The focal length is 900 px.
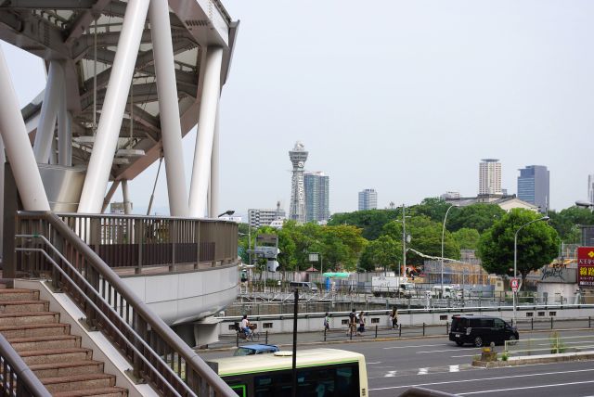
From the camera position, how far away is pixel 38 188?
12.8 meters

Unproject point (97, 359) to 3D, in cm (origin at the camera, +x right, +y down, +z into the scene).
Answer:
(-225, 182, 1022)

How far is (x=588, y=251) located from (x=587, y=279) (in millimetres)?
1968

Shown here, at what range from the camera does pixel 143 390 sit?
9875mm

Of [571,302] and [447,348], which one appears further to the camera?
[571,302]

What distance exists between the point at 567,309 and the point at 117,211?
37.1m

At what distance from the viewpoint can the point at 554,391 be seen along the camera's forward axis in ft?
95.7

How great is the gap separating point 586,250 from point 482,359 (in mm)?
29396

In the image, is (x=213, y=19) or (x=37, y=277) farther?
(x=213, y=19)

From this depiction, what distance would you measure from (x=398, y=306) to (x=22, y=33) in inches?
2184

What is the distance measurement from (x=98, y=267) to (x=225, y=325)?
3555 cm

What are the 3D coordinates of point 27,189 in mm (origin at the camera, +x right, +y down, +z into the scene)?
(-3799, -124, 12750)

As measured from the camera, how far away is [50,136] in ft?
91.8

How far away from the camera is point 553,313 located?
6075cm

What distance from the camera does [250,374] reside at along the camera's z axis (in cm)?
2042

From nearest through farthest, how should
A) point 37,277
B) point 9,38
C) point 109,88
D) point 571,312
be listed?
1. point 37,277
2. point 109,88
3. point 9,38
4. point 571,312

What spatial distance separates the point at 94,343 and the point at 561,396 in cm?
2116

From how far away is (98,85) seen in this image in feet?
111

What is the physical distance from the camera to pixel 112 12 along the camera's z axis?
77.5 ft

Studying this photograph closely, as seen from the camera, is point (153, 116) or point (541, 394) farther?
point (153, 116)

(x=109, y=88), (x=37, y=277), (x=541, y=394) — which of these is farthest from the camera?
(x=541, y=394)

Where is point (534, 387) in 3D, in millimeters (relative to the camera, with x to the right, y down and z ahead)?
(7944, 6327, 30312)

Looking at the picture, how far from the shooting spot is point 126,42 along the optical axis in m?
15.6
